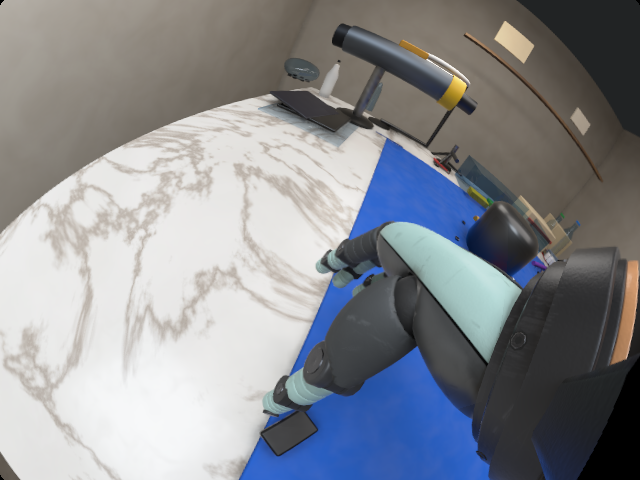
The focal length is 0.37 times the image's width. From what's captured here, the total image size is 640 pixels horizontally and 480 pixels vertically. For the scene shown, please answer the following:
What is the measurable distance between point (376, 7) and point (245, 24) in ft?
4.547

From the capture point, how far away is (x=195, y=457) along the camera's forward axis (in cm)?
13.2

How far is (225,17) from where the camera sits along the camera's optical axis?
42.05 inches

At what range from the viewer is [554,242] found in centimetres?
116.9

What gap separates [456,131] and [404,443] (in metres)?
2.795

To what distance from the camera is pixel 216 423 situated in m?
0.164

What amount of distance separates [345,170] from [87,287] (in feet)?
1.823

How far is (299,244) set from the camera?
353 mm

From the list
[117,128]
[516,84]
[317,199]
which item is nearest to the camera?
[317,199]

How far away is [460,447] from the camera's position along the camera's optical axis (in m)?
0.201

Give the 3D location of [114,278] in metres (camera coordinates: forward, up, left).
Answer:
(0.205, -0.045, 0.240)

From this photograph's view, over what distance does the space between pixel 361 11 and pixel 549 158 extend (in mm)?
2692

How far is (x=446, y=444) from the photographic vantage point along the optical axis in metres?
0.203

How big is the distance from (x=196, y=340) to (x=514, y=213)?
683mm

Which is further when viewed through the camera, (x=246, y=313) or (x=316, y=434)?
(x=246, y=313)

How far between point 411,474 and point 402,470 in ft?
0.054

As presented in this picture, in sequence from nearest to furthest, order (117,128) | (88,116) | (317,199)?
(317,199)
(88,116)
(117,128)

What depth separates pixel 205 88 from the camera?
145.2cm

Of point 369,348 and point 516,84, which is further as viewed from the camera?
point 516,84

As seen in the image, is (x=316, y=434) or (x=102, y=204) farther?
(x=102, y=204)

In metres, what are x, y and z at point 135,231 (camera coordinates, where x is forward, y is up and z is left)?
(0.254, 0.011, 0.247)

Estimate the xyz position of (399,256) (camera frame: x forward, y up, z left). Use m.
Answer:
(0.089, -0.006, -0.031)

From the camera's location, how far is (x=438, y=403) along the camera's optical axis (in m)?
0.244
